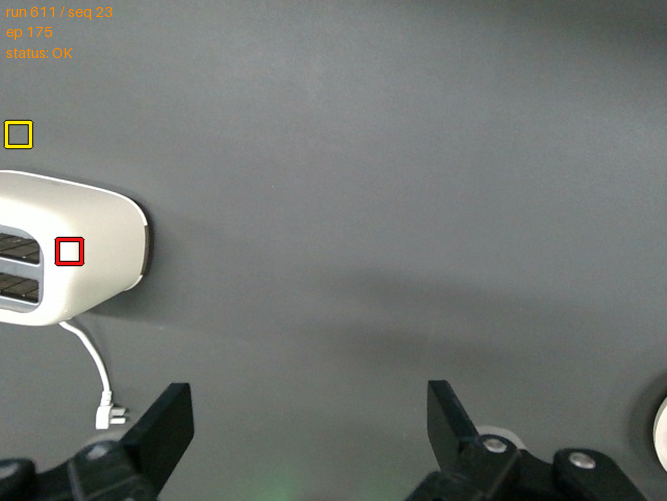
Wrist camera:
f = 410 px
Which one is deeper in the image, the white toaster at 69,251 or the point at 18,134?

The point at 18,134.

